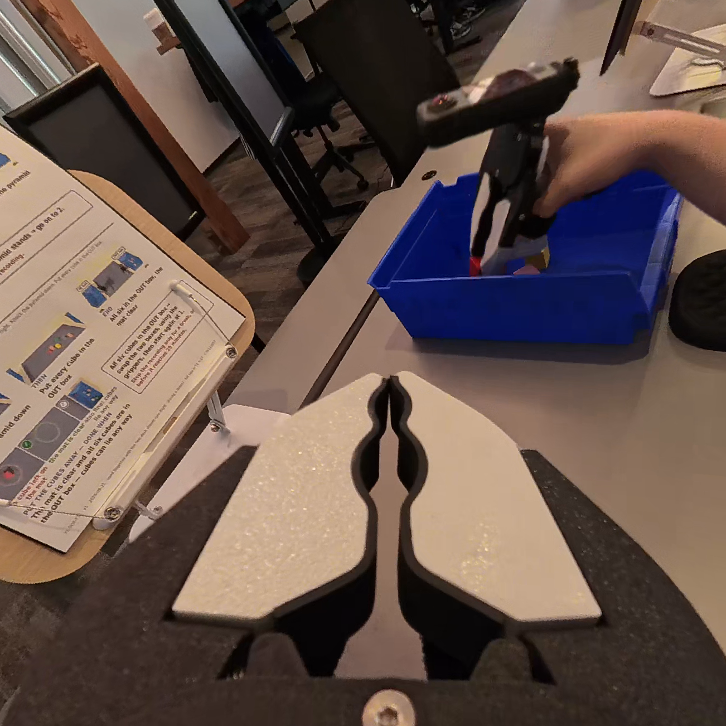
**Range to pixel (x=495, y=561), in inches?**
2.7 in

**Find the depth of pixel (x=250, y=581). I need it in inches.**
2.6 in

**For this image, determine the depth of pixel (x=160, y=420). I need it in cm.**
45.1 cm

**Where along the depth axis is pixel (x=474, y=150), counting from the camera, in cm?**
97.5 cm

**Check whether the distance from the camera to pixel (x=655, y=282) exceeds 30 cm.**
Yep

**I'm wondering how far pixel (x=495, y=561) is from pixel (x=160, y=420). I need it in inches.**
17.4 in

